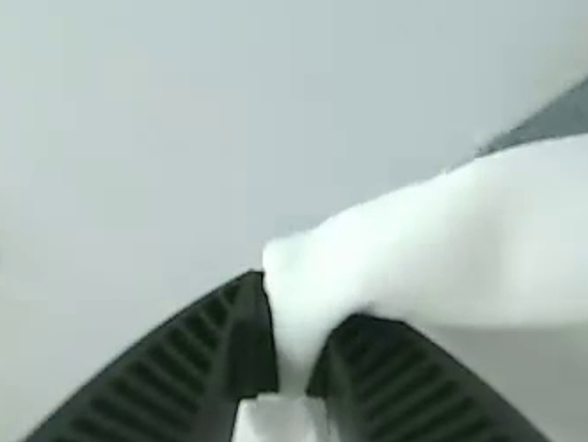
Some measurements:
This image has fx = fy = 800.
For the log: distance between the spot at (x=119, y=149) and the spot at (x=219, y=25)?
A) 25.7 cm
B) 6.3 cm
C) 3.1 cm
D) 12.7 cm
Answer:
D) 12.7 cm
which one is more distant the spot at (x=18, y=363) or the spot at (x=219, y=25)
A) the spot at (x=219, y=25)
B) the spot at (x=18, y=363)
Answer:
B) the spot at (x=18, y=363)
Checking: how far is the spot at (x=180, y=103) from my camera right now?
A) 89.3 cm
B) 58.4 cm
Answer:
B) 58.4 cm
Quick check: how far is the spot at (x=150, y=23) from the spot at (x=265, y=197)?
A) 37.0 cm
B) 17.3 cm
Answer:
B) 17.3 cm
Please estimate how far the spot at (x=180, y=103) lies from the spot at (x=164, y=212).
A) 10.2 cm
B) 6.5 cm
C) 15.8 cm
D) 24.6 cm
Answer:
A) 10.2 cm
